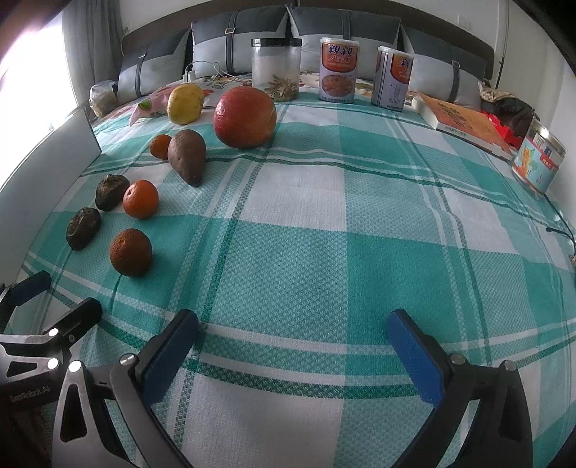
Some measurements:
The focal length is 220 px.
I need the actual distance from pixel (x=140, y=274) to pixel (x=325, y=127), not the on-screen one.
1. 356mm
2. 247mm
2. 247mm
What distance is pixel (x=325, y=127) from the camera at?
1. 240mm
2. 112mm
1. 240mm
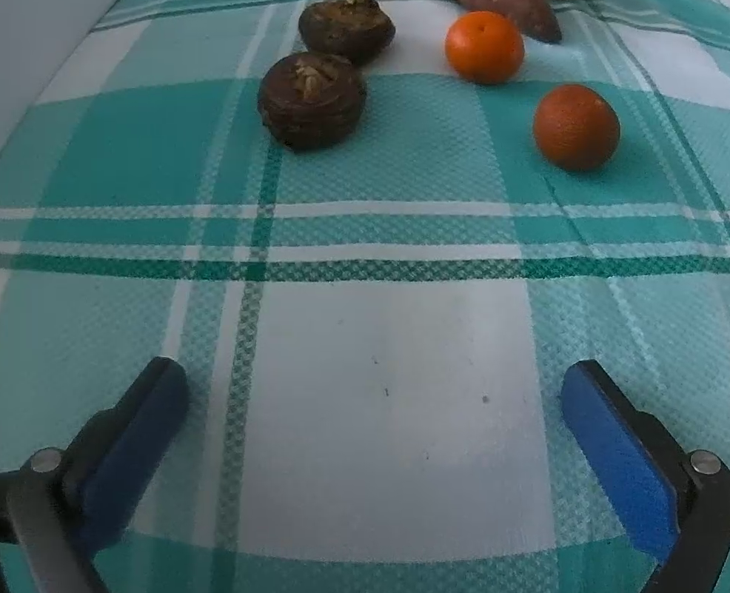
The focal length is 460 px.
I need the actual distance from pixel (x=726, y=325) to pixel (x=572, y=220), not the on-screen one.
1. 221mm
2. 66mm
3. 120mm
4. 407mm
2. 66mm
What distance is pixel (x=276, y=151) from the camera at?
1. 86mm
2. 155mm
2. 155mm
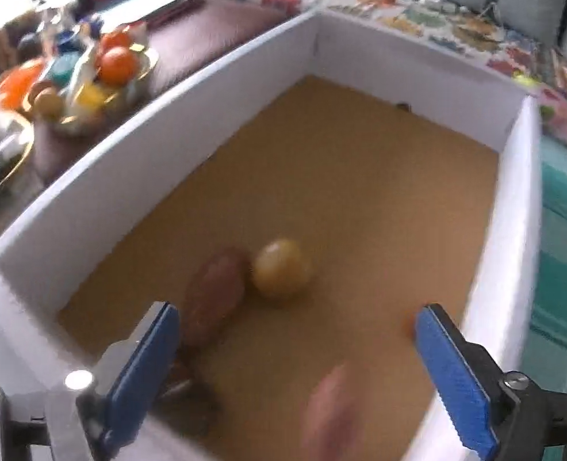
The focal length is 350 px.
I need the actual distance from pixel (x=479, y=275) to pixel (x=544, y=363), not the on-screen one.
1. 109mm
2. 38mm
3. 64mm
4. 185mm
1. 109mm
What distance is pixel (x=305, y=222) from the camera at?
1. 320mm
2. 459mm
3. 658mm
1. 320mm
